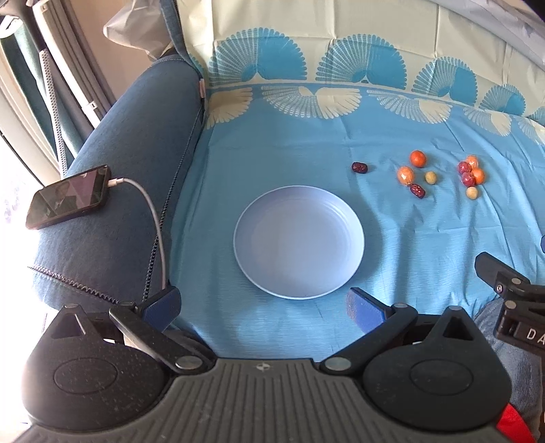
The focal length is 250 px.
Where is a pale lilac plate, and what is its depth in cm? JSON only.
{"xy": [299, 204], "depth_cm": 41.9}
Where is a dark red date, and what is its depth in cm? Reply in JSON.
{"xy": [359, 167], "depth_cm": 45.3}
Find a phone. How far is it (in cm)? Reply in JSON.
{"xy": [70, 196], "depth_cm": 27.5}
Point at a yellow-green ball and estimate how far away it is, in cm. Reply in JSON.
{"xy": [431, 177], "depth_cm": 41.5}
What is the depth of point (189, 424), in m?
0.04
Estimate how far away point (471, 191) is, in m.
0.39
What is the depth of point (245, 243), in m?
0.38
